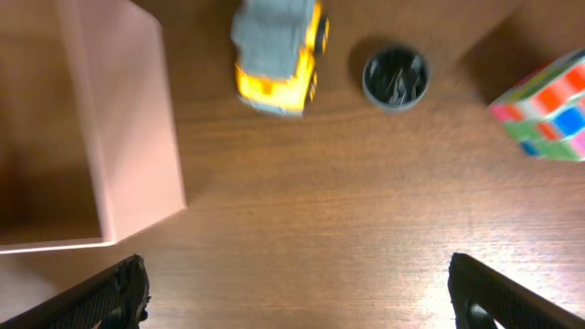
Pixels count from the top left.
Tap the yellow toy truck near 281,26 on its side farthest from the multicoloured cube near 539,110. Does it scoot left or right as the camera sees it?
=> Right
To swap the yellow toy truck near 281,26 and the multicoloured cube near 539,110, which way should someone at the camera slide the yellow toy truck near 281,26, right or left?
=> Right
